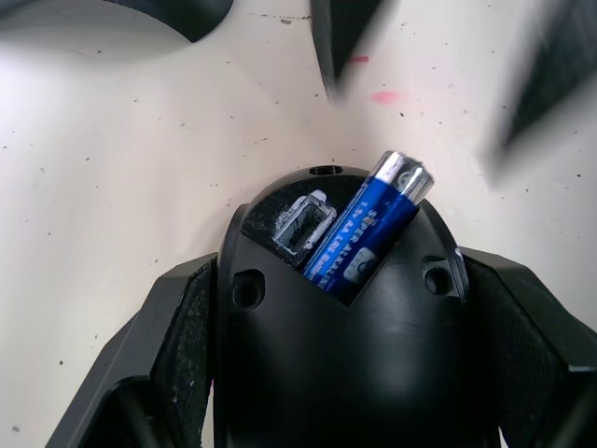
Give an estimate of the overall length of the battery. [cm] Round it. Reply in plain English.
Along its longest axis, the battery measures 4 centimeters.
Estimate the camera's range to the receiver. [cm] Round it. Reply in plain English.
The distance between the lens and the receiver is 8 centimeters.
